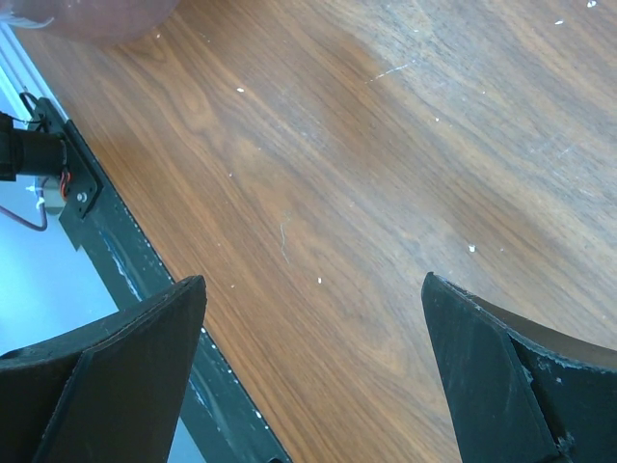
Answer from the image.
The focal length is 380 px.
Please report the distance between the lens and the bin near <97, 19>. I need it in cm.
48.3
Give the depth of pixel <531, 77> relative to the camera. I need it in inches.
10.4
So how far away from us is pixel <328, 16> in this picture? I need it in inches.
13.3
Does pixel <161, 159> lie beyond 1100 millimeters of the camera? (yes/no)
no
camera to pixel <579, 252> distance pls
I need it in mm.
258
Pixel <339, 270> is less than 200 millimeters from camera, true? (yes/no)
no
